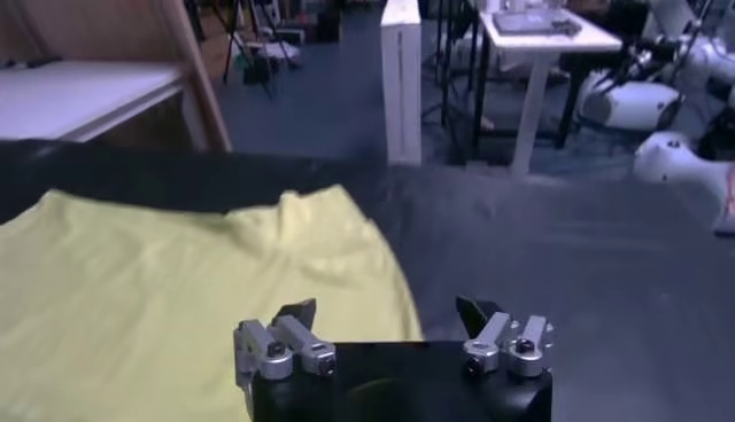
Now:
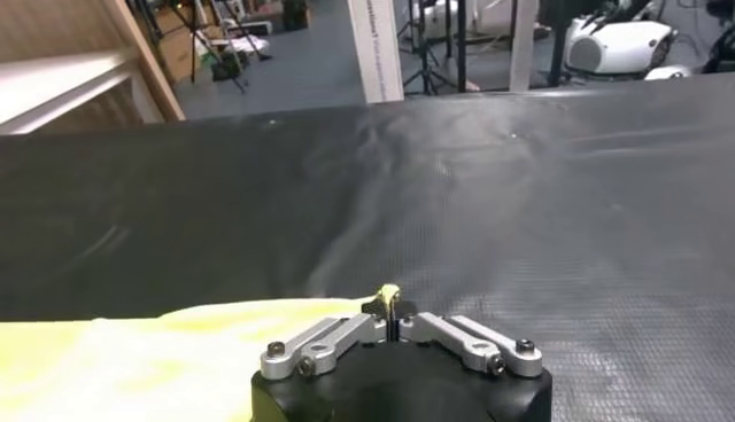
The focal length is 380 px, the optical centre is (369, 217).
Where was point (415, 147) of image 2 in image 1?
[421, 218]
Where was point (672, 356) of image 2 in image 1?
out of view
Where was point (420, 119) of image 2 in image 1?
[429, 193]
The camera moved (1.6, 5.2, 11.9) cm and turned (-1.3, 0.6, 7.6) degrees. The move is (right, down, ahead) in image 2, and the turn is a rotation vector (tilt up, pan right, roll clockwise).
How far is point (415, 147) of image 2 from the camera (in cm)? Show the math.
In image 1: (421, 218)
Lens distortion: small
With the camera's turn undone = (421, 218) rotated by (1.3, -0.6, -7.6) degrees = (416, 203)
Shift in y = 203 - 147 = 56 px
Pixels from centre = 203 - 217 = -14 px
Depth = (focal length * move down - pixels from centre * move ahead) / shift = (380 * 5.2 - (-14) * 11.9) / 56 = (1976 - (-166.6)) / 56 = 2142.6 / 56 = 38.3 cm
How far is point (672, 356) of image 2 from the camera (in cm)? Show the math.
In image 1: out of view, so can't triangulate
Depth: about 18.9 cm
